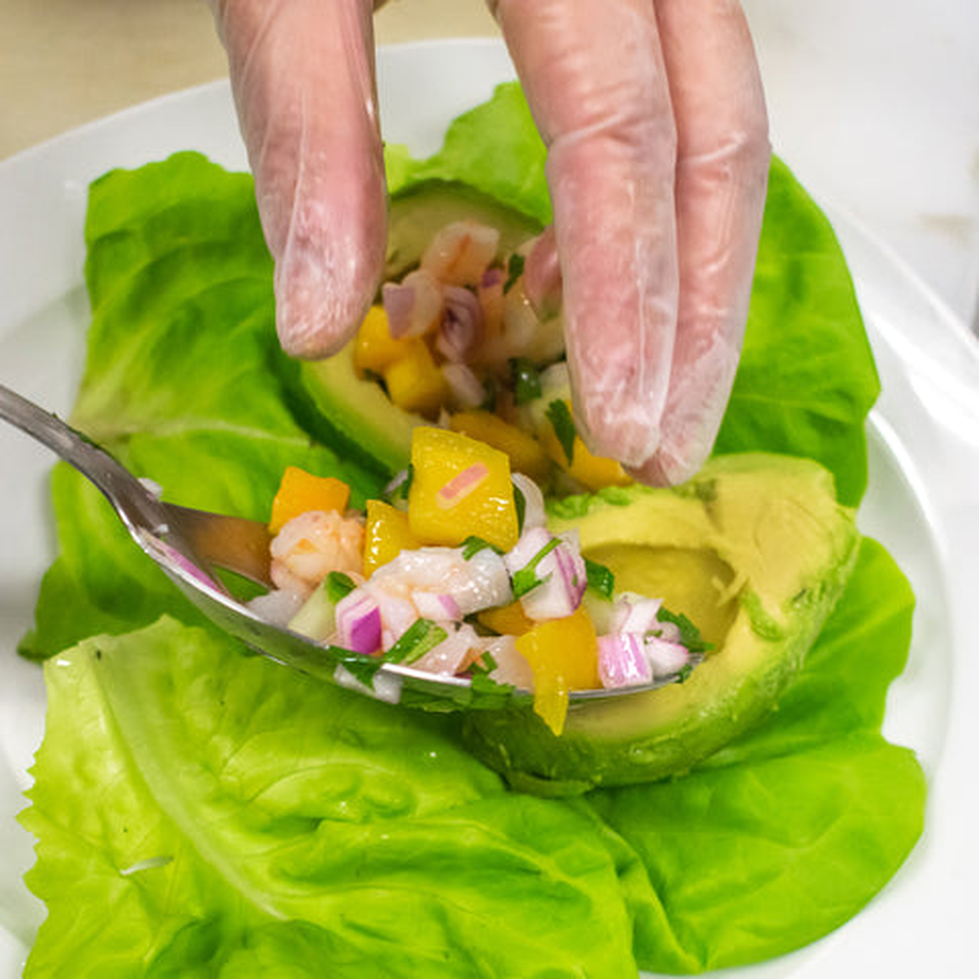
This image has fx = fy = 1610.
<question>Please estimate how far the avocado half at (725, 586) lies from the diced mango at (559, 663). Give it in cm. A rough figure will do. Say it as you would aloud.</question>
<answer>Five centimetres.</answer>
<question>Please estimate how far the shrimp piece at (443, 582) lies from the chopped red onion at (623, 661). Give it in cm. A rough figure will do. Say it as you would aloud.</question>
<answer>Three centimetres.</answer>
<question>Please estimate how far the spot at (829, 800) lies from the spot at (637, 33). Give it in cm. A rough figure will do. Say it as you would aloud.</question>
<answer>Fourteen centimetres.</answer>
<question>Please estimate how far the spot at (851, 725) lies from the spot at (543, 105). Give it in cm. A rough figure will do. Say it as you would aloud.</question>
<answer>Thirteen centimetres.</answer>
<question>Depth to the chopped red onion at (623, 661), please. Give it in cm. A rough figure will do. Say it as you would aloud.</question>
<answer>Twenty-six centimetres.</answer>
